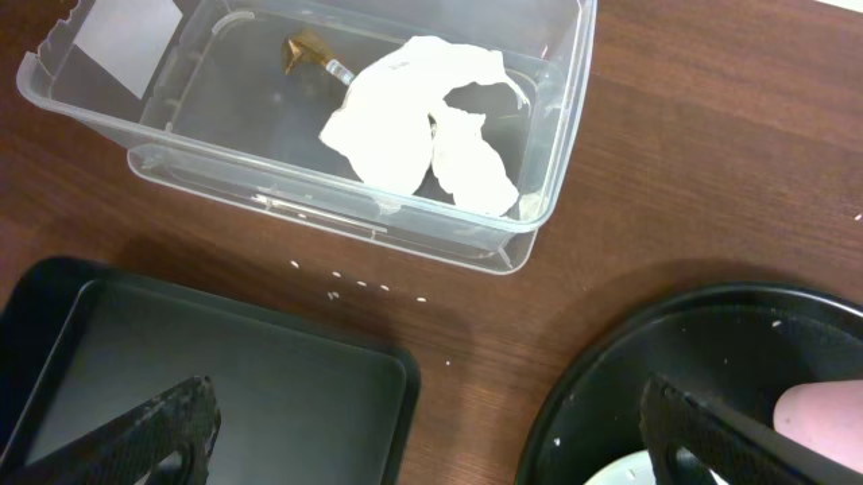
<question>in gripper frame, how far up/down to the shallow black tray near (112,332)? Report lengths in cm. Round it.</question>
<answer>Move the gripper 13 cm down.</answer>
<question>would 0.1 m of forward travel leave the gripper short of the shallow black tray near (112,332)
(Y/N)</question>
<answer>Y</answer>
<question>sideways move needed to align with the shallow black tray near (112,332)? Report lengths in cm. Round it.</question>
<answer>Just about 23 cm to the left.</answer>
